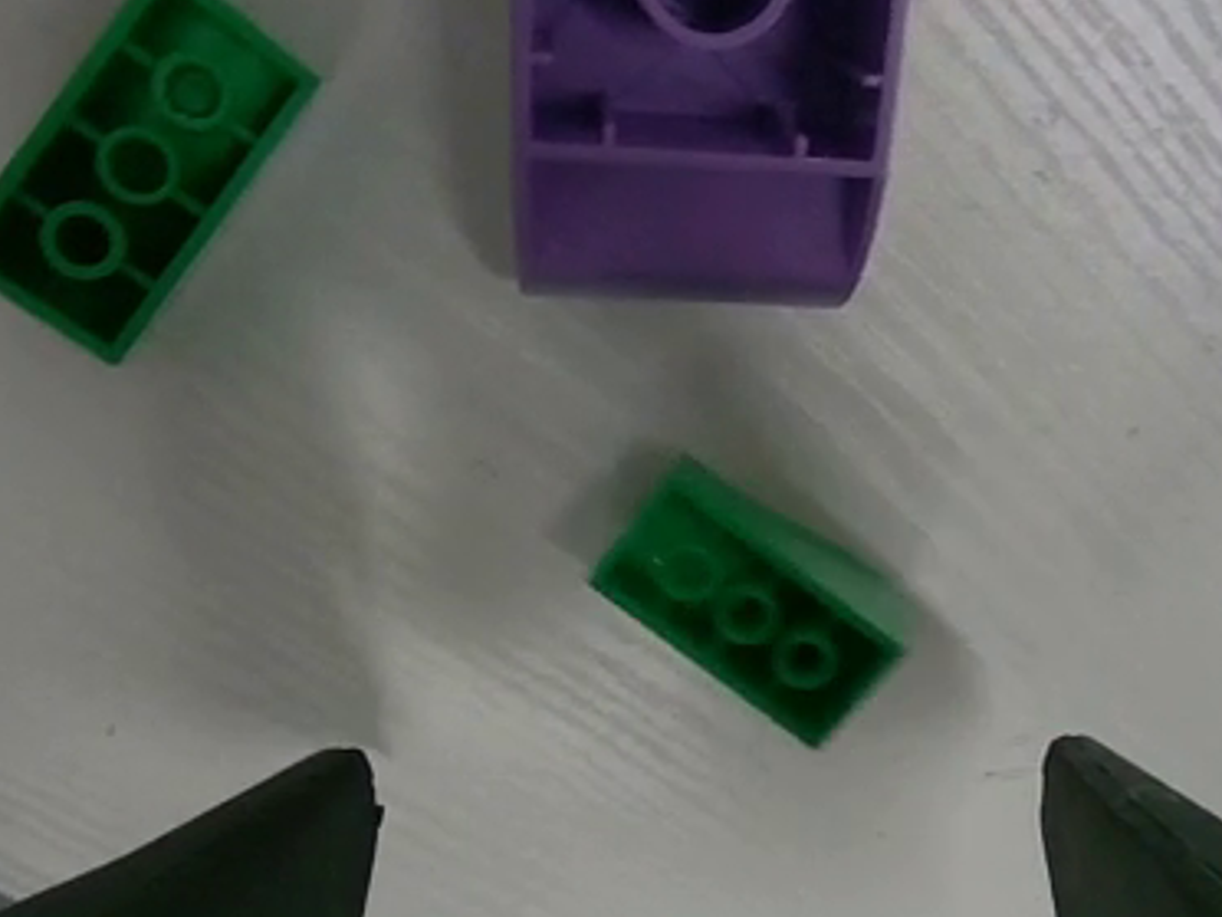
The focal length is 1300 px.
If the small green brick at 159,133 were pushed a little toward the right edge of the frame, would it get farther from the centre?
no
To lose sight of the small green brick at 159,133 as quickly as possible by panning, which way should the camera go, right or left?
right
